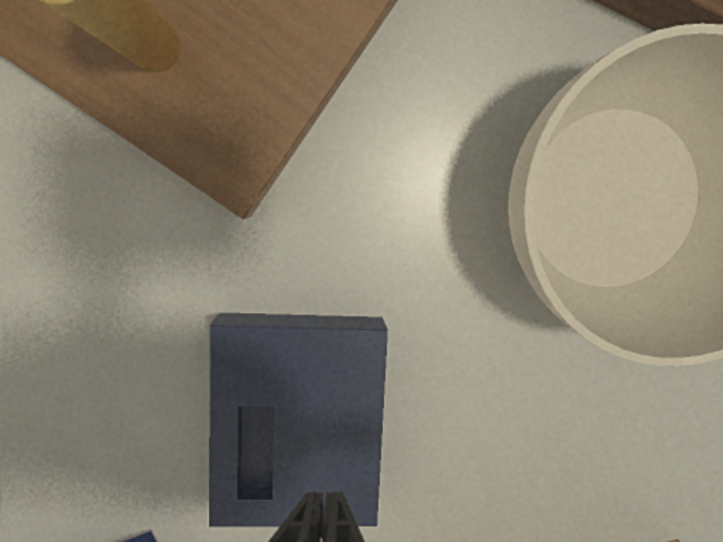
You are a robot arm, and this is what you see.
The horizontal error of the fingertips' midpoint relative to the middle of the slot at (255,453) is 2.3 centimeters.
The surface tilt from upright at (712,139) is 33 degrees.
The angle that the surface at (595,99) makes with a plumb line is 34 degrees.
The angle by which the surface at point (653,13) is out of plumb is 0 degrees.
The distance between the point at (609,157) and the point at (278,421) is 13.8 centimeters.
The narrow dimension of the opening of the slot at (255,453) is 1.1 centimeters.
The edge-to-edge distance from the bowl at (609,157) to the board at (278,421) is 4.6 centimeters.
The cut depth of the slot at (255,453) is 0.7 centimeters.
